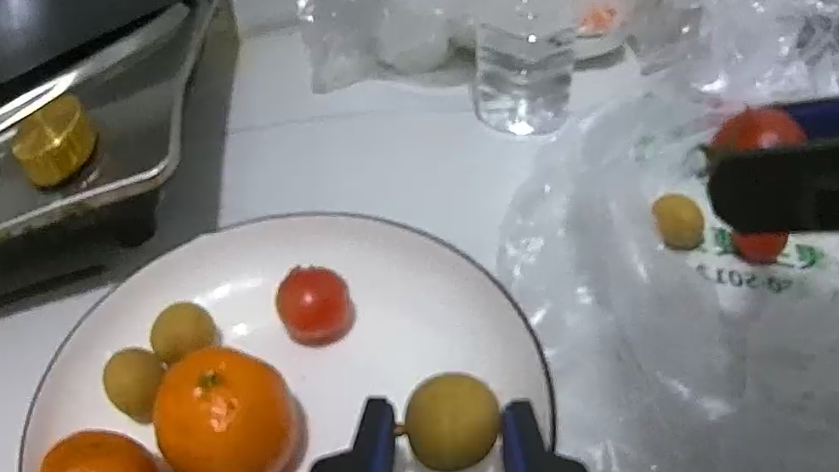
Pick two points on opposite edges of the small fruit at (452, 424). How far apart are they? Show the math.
Actual size ≈ 2.3 cm
Edges: (452, 373), (452, 471)
Apparent size = 471 − 373 = 98 px
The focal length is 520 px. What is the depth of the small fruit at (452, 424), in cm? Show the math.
Distance = focal length × actual size ÷ apparent size = 520 × 2.3 ÷ 98 = 12.2 cm
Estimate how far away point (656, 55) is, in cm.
38.2
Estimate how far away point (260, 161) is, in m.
0.306
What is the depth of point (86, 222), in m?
0.216
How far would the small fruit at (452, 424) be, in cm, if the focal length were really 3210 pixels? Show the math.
Distance = focal length × actual size ÷ apparent size = 3210 × 2.3 ÷ 98 = 75.3 cm
